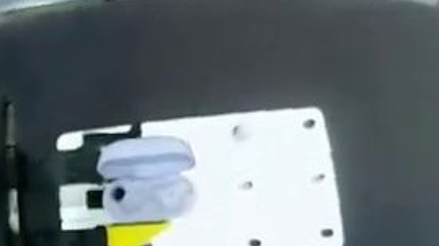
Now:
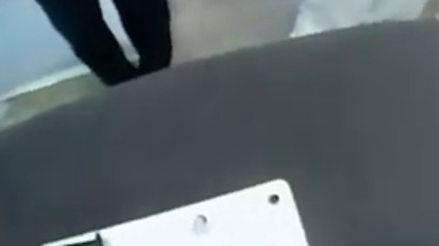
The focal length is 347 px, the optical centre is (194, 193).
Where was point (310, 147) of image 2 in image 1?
[342, 87]
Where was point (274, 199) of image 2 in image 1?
[310, 124]
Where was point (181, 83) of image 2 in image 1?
[228, 5]
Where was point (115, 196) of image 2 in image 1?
[149, 95]
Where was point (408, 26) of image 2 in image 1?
[433, 13]
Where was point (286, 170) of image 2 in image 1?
[320, 101]
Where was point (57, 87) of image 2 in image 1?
[54, 8]
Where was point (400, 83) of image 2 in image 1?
[422, 55]
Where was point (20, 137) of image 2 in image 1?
[47, 27]
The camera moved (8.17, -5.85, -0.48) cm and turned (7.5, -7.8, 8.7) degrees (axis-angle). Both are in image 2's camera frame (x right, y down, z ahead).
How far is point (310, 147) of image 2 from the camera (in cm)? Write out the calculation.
Match in image 1: (342, 87)
Lens distortion: too large to triangulate
Depth ~ 37.4 cm
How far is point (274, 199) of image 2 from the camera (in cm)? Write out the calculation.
Match in image 1: (310, 124)
Lens distortion: too large to triangulate
Depth ~ 35.7 cm
